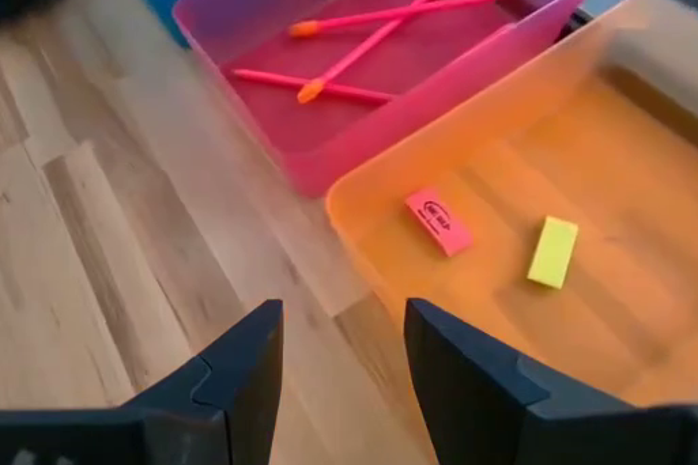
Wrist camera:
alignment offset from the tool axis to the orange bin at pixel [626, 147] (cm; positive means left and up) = [-21.2, +1.0]
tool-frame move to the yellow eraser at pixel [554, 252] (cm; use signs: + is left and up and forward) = [-14.4, -4.7, +16.1]
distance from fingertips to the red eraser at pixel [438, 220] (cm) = 20.4
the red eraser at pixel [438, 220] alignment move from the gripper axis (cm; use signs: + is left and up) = [-7.6, -3.5]
